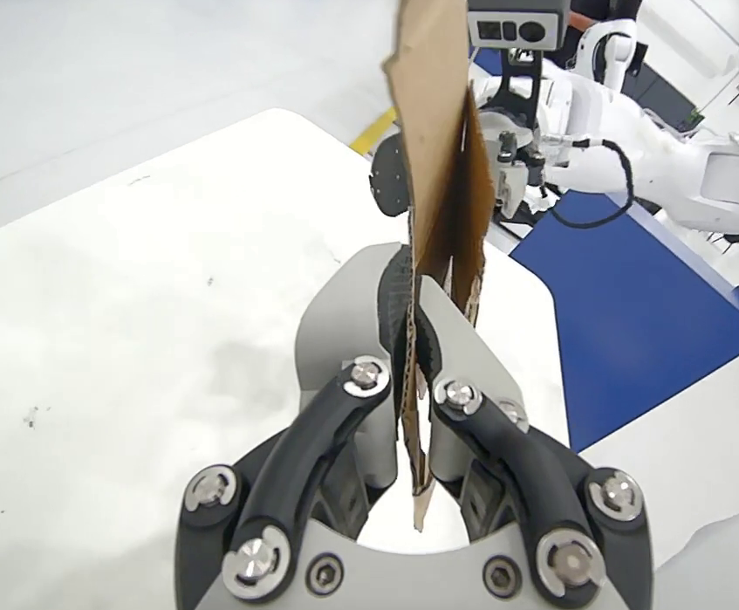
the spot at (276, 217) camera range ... 20 in.
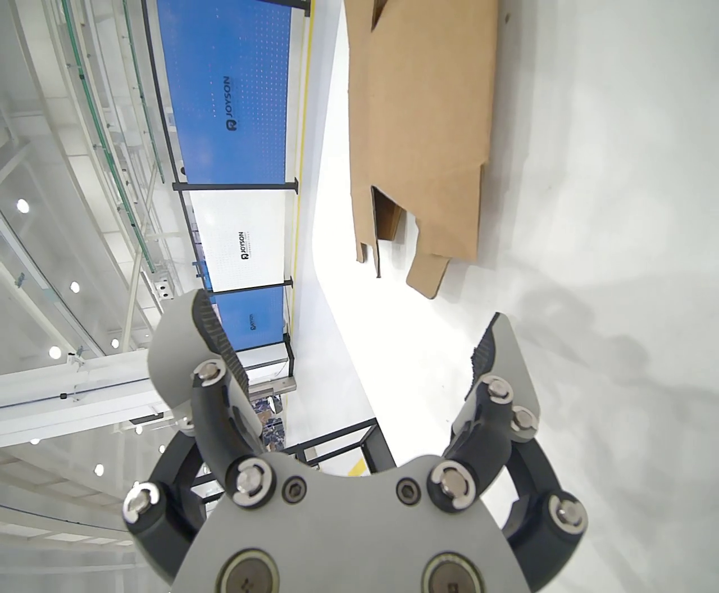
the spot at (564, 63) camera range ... 3 in.
